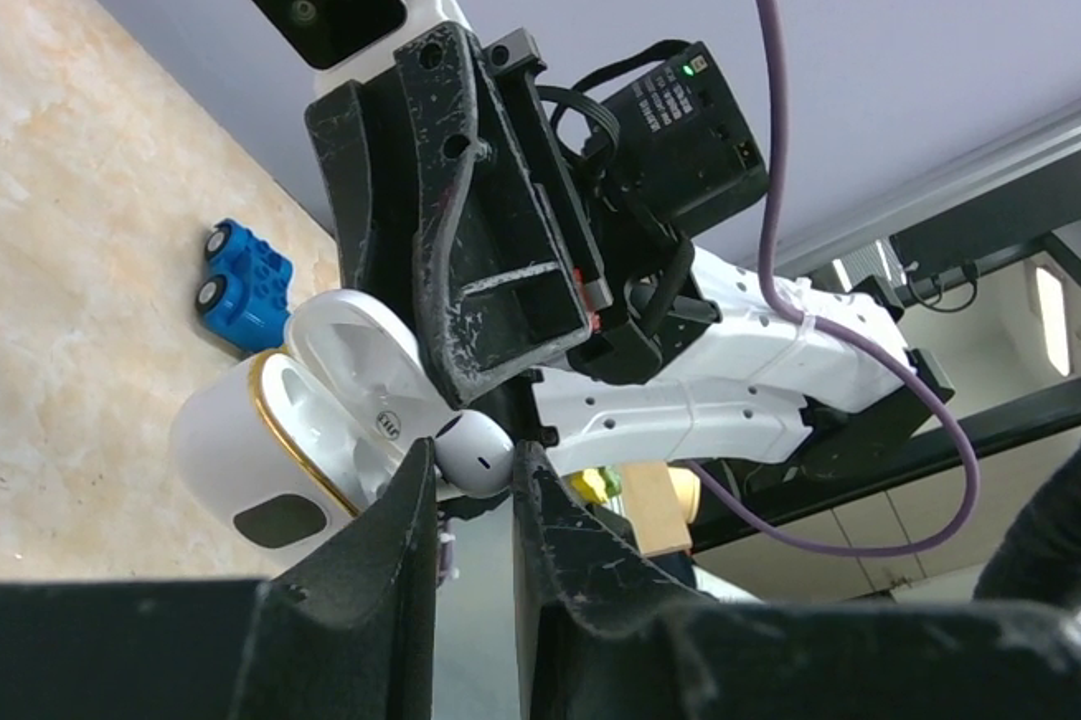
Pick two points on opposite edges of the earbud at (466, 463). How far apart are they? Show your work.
Actual size ≈ 1.6 cm
Edge pixels: (448, 482), (501, 429)
Size in pixels = √((501 − 448)² + (482 − 429)²) = 75 px
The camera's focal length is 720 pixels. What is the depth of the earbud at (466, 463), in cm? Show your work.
Distance = focal length × actual size ÷ size in pixels = 720 × 1.6 ÷ 75 = 15.4 cm
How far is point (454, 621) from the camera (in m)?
0.558
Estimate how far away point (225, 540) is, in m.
0.403
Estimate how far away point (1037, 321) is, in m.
4.103
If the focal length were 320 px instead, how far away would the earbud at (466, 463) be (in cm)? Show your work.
Distance = focal length × actual size ÷ size in pixels = 320 × 1.6 ÷ 75 = 6.8 cm
